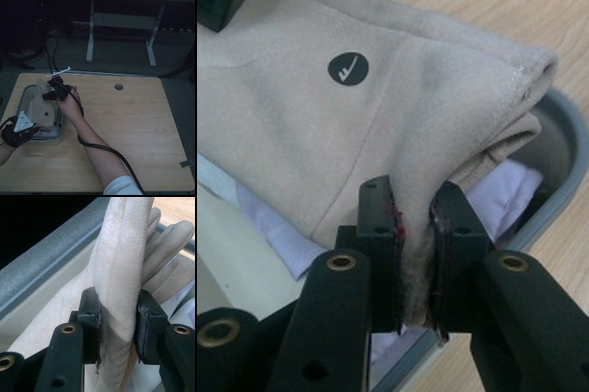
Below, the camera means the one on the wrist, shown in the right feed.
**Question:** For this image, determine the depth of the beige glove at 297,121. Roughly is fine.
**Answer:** Roughly 13 cm.

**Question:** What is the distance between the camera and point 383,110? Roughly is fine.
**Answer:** Close to 12 cm.

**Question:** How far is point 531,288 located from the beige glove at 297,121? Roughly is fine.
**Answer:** I'd say 10 cm.

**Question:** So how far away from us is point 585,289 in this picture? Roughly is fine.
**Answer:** The camera is 19 cm from point 585,289.

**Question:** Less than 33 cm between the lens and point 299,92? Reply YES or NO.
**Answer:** YES.

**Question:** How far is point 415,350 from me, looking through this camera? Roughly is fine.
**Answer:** About 11 cm from the camera.

